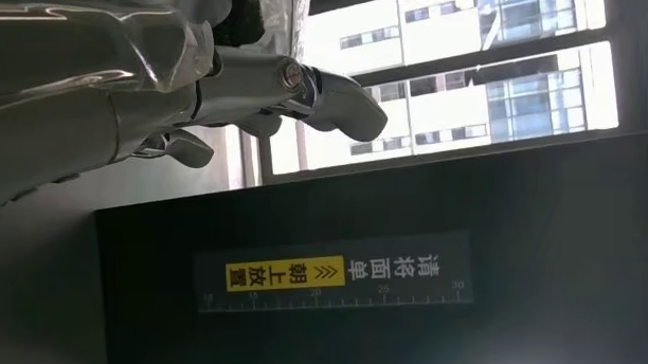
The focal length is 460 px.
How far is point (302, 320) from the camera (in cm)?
32.6
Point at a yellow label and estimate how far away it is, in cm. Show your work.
Pixel: (303, 272)
Endpoints: (225, 277), (344, 270)
Size in the image = √((344 − 225)² + (277 − 270)²) = 119 px
Real size ≈ 8.9 cm
Distance = focal length × real size / size in the image = 460 × 8.9 / 119 = 34.4 cm
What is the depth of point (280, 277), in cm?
33.1
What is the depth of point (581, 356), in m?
0.272
